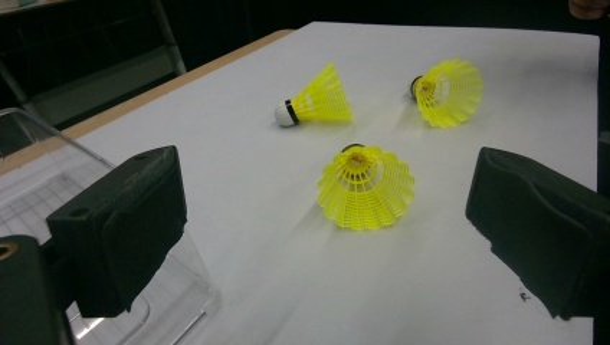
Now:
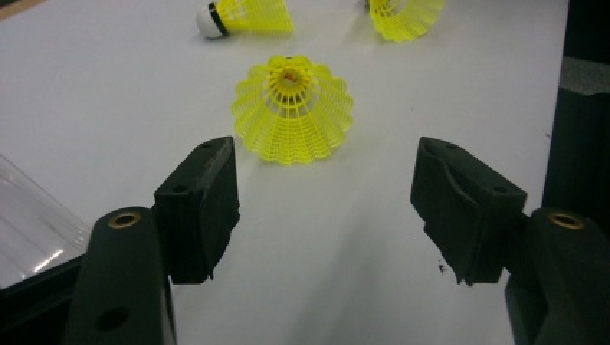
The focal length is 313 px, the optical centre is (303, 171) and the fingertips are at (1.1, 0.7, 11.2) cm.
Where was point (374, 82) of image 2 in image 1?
[426, 162]
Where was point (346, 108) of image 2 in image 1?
[407, 185]
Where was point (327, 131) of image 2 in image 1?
[391, 203]
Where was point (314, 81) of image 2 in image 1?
[378, 162]
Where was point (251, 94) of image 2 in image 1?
[330, 173]
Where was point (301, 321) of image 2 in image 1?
out of view
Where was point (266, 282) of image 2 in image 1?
[345, 329]
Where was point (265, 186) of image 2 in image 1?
[341, 248]
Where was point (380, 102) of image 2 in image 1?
[433, 179]
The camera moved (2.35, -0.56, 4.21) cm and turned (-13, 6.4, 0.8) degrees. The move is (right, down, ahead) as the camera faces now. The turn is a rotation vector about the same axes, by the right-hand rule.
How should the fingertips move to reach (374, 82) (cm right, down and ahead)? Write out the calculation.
In image 1: (426, 162)
Lens distortion: small
With the camera's turn undone = (426, 162) rotated by (13, -6.4, -0.8) degrees = (390, 89)
Disparity in x = 390 - 374 = 16 px
Pixels from centre = 390 - 303 = 87 px
Depth = (focal length * move right - pixels from centre * move ahead) / disparity = (313 * 2.35 - 87 * 4.21) / 16 = (735.55 - 366.27) / 16 = 369.28 / 16 = 23.1 cm
Right of the camera = (x - centre x) * depth / focal length = (374 - 303) * 23.1 / 313 = 5.2 cm
Down from the camera = (y - centre y) * depth / focal length = (82 - 171) * 23.1 / 313 = -6.6 cm
Offset = (right, down, depth) - fingertips = (5.2, -6.6, 23.1) - (1.1, 0.7, 11.2) = (4.1, -7.3, 11.9) cm
Would the fingertips close on that exact spot? no
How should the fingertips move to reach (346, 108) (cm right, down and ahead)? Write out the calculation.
In image 1: (407, 185)
Lens distortion: small
With the camera's turn undone = (407, 185) rotated by (13, -6.4, -0.8) degrees = (370, 113)
Disparity in x = 370 - 346 = 24 px
Pixels from centre = 370 - 303 = 67 px
Depth = (focal length * move right - pixels from centre * move ahead) / disparity = (313 * 2.35 - 67 * 4.21) / 24 = (735.55 - 282.07) / 24 = 453.48 / 24 = 18.9 cm
Right of the camera = (x - centre x) * depth / focal length = (346 - 303) * 18.9 / 313 = 2.6 cm
Down from the camera = (y - centre y) * depth / focal length = (108 - 171) * 18.9 / 313 = -3.8 cm
Offset = (right, down, depth) - fingertips = (2.6, -3.8, 18.9) - (1.1, 0.7, 11.2) = (1.5, -4.5, 7.7) cm
Would the fingertips close on that exact spot? no
